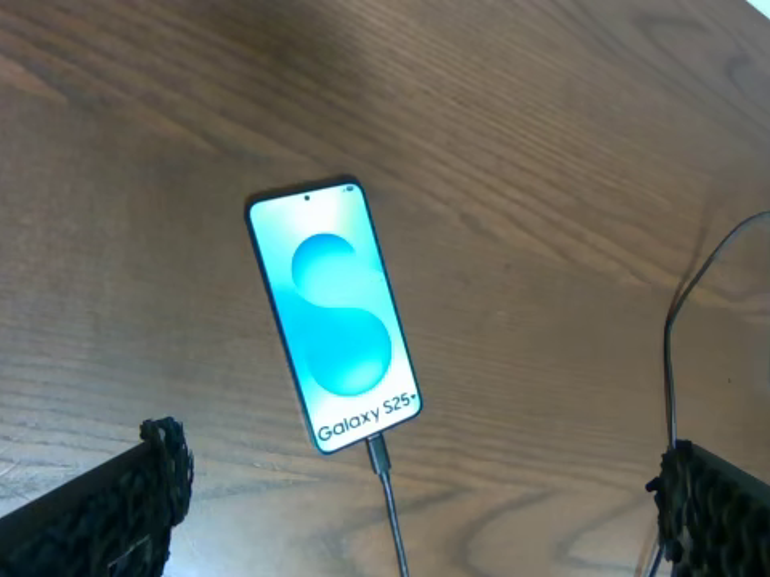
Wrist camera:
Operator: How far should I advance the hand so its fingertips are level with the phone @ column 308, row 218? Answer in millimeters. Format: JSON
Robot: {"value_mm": 227}
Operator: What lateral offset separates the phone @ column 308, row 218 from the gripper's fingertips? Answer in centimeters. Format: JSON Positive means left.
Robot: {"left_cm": 6.9}
